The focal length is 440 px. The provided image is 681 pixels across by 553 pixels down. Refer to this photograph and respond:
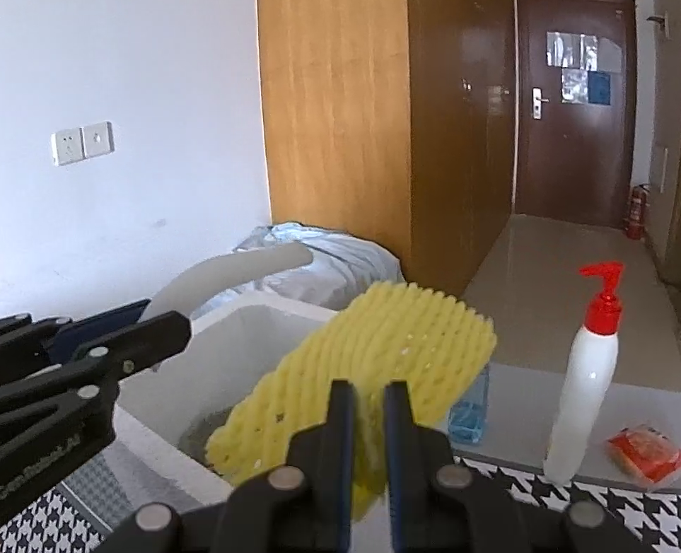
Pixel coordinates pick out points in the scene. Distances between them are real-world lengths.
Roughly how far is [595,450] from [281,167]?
4.794ft

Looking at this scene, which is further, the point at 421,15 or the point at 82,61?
the point at 421,15

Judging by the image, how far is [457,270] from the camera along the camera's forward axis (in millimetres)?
2119

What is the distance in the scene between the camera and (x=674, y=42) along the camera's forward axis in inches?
74.21

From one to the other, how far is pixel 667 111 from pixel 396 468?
3.336 meters

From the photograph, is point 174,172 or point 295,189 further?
point 295,189

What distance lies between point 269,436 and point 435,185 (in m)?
1.574

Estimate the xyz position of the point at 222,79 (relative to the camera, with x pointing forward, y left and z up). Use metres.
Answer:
(1.328, 0.408, 0.666)

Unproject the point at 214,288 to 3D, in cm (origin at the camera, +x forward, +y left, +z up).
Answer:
(19.1, 5.7, -0.5)

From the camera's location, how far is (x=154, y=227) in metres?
1.221

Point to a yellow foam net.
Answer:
(368, 366)

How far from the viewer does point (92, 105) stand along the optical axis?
0.948m

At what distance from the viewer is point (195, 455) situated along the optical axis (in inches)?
11.31

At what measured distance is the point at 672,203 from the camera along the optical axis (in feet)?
6.909

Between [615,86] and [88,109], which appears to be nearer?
[88,109]

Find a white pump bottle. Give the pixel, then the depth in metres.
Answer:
(587,394), 0.279 metres

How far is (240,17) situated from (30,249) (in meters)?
1.036

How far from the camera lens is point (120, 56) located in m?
0.977

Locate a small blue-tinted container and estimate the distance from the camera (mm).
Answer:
[470,409], 375 mm

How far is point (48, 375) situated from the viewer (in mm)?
118

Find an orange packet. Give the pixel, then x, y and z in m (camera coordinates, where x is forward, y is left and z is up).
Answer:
(650, 451), at (0.296, -0.280, -0.160)
